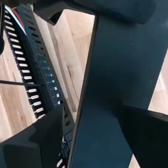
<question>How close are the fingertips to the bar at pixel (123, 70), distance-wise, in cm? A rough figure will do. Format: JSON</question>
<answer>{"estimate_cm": 4}</answer>
